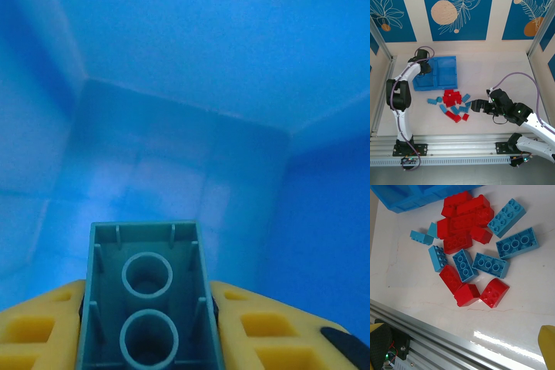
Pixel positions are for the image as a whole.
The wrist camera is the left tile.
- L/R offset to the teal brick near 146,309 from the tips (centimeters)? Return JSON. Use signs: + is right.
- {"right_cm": -0.1}
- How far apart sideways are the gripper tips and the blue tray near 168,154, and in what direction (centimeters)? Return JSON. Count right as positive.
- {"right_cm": 1.1}
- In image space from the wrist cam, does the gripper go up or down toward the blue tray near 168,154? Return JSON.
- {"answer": "up"}
